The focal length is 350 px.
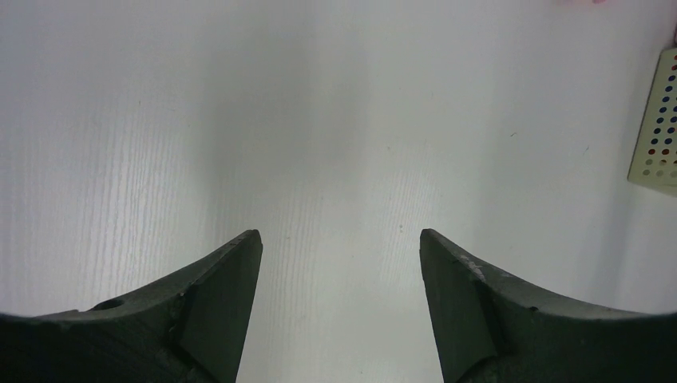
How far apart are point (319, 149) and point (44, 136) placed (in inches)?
7.79

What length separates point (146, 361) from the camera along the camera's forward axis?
62 millimetres

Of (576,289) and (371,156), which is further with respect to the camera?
(576,289)

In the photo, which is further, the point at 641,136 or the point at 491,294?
the point at 641,136

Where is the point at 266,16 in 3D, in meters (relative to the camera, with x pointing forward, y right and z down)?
(0.279, -0.063, -0.144)

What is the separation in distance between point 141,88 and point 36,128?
7.1 centimetres

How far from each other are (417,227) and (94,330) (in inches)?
13.20

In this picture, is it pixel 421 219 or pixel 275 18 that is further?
pixel 421 219

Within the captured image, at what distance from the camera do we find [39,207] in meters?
0.235

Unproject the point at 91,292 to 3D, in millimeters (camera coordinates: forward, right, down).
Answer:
(254, -188, 74)

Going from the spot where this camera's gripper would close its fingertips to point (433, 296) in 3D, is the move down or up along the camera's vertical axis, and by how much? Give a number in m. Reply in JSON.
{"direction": "down", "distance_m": 0.020}

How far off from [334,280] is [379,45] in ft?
0.745

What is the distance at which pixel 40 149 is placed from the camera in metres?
0.232

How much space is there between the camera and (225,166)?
0.920ft

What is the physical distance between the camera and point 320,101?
1.002 ft

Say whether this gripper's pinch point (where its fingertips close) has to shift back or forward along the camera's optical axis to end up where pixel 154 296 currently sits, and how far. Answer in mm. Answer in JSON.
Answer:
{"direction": "back", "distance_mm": 71}

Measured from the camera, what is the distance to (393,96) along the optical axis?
1.094 ft

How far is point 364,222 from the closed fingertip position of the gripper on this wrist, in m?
0.190

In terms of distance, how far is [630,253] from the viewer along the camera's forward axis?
53.1 cm

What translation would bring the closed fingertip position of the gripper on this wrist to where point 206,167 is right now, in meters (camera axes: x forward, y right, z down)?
(0.125, -0.108, -0.038)

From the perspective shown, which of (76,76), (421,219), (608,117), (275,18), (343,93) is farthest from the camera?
(608,117)

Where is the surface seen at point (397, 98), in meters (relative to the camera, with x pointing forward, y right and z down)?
(0.335, 0.052, -0.092)

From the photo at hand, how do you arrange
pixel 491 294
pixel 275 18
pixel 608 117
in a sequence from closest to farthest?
pixel 491 294 → pixel 275 18 → pixel 608 117

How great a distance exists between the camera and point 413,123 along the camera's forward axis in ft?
1.133

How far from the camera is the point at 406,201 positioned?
354 millimetres

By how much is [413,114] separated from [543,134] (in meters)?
0.192

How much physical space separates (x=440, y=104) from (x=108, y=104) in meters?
0.291
